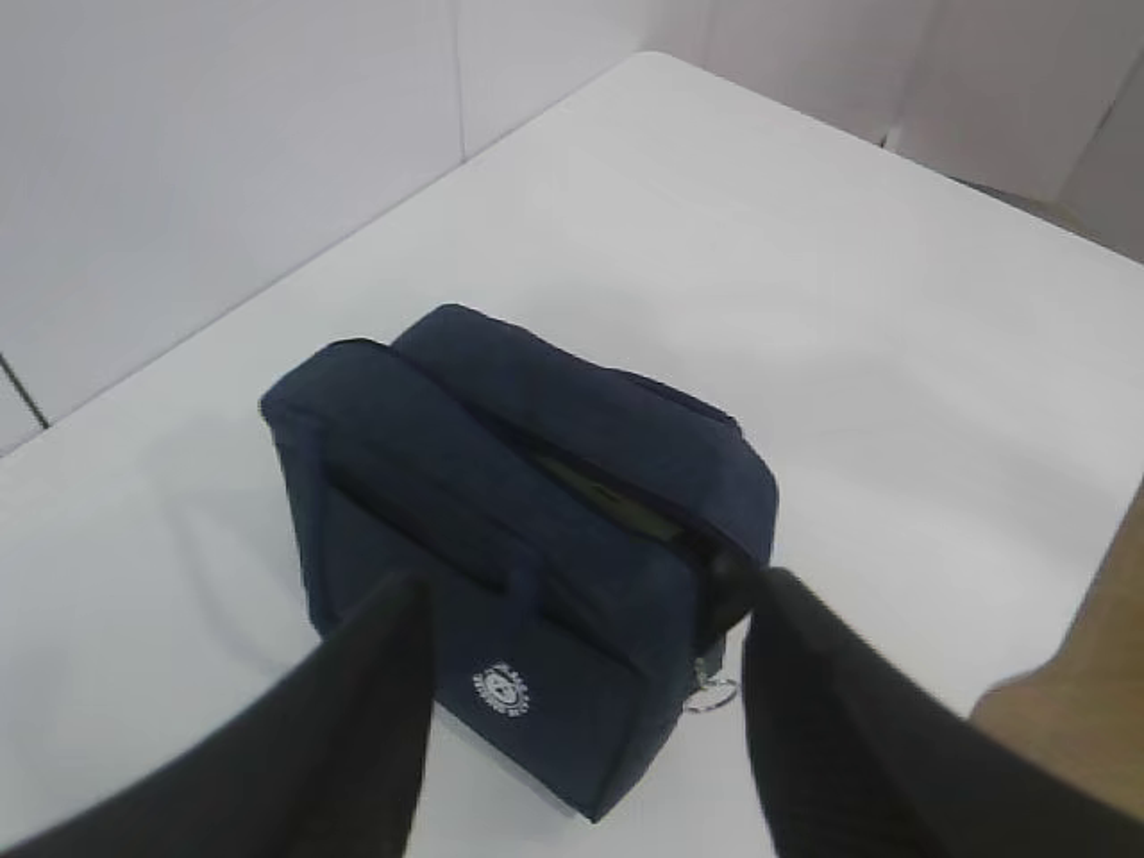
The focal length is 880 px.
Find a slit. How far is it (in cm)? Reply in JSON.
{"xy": [608, 494], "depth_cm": 37.2}
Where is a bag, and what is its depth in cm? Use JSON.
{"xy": [517, 519], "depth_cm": 34.9}
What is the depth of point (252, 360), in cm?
65.2
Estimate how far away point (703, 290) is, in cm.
71.8
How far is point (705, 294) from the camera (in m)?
0.715
